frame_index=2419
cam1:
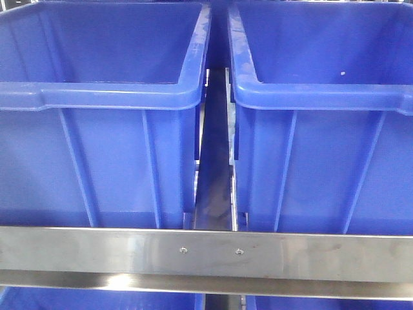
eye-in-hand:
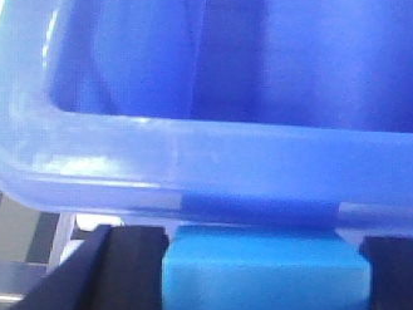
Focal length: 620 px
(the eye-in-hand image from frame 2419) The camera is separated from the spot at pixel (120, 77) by 18.5 cm.
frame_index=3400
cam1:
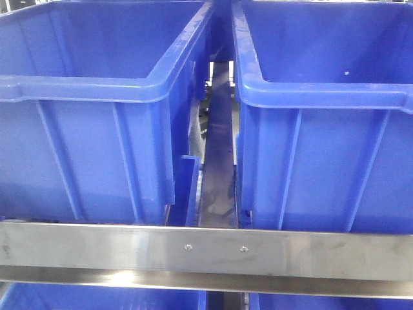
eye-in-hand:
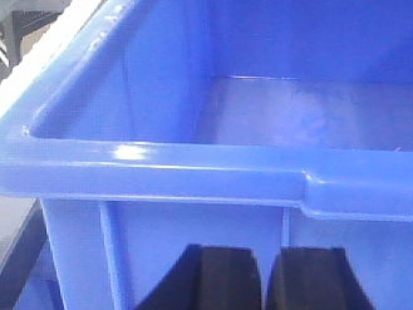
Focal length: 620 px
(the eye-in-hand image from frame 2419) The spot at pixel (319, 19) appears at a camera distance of 34.6 cm.
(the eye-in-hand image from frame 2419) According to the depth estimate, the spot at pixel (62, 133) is 13.2 cm from the camera.
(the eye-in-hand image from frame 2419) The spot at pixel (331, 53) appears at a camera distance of 33.5 cm.
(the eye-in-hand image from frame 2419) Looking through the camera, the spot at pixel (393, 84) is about 32.3 cm away.
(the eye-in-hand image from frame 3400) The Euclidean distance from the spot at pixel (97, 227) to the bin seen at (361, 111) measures 39.8 cm.
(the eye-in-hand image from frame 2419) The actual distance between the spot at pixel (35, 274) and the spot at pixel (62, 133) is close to 17.8 cm.
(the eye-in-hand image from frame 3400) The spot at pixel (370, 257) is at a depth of 23.5 cm.
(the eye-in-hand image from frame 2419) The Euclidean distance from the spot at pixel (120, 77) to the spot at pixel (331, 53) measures 18.0 cm.
